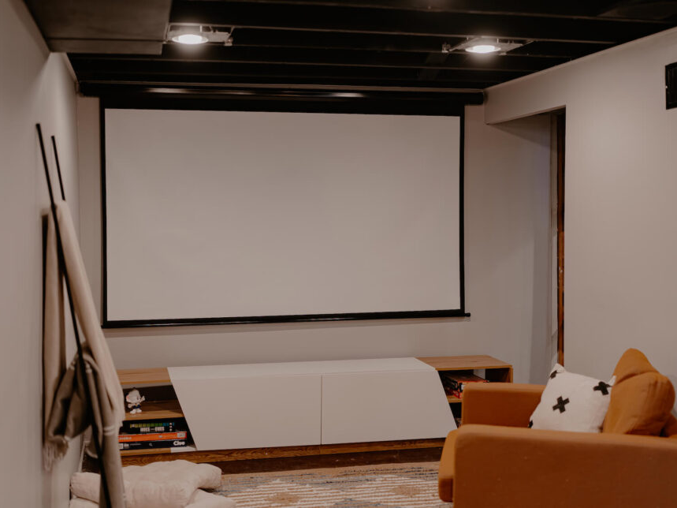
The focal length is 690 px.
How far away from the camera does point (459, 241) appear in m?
4.82

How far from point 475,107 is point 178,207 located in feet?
7.16

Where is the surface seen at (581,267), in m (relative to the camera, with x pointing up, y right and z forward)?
(-0.07, 1.36, 3.80)

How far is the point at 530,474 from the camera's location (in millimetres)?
2652

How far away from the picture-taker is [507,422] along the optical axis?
342 centimetres

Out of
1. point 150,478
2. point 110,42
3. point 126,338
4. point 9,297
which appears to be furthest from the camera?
point 126,338

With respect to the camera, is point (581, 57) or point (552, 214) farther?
point (552, 214)

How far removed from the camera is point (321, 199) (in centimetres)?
464

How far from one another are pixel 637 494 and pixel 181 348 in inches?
115

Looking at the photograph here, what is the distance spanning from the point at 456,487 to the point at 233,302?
2284mm

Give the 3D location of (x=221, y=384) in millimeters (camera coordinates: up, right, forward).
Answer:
(-780, -696, 4126)

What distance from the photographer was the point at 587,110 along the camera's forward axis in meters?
3.73

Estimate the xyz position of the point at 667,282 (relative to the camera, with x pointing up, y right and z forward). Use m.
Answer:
(-0.13, 1.55, 3.18)

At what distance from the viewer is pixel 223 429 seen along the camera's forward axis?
4118mm

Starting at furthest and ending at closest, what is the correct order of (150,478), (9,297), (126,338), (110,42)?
(126,338) > (150,478) > (110,42) > (9,297)

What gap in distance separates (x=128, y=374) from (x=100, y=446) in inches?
77.6

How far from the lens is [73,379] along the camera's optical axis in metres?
2.43

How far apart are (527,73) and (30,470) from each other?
11.5 feet

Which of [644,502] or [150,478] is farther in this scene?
[150,478]

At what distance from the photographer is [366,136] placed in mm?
4691

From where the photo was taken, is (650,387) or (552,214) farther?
(552,214)

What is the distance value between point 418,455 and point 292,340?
1116 mm

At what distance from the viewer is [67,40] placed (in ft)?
8.62
